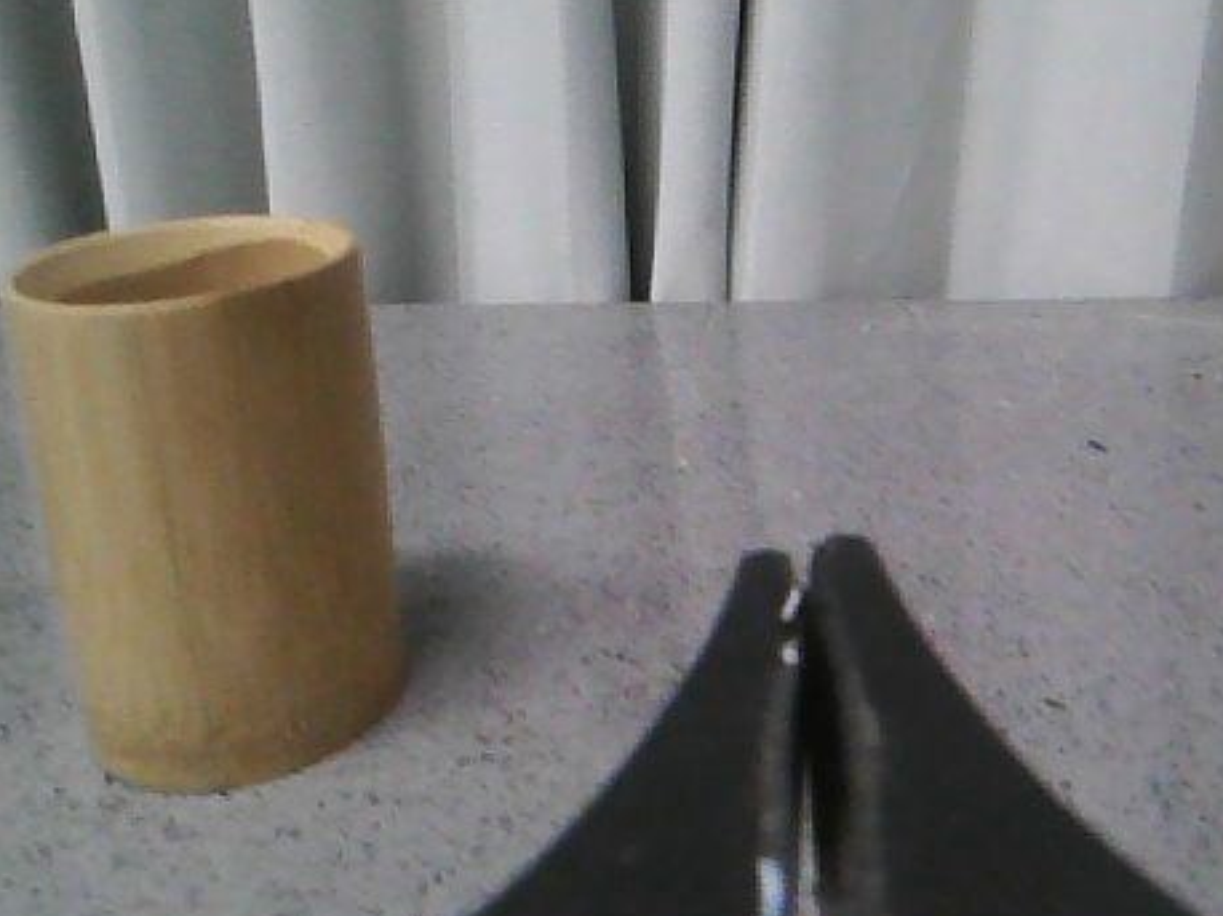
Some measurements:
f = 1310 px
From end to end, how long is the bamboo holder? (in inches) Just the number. 5.9
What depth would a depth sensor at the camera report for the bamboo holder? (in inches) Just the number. 11.7
